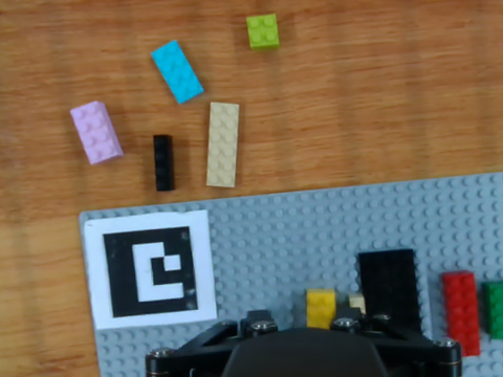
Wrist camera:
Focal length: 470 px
Q1. What does the red block seen at (460, 292) measure lengthwise, in cm?
A1. Approximately 5.0 centimetres.

Q2. how far away is the green block seen at (499, 291) from the camera in this shot
[cm]
A2. Approximately 27.3 centimetres.

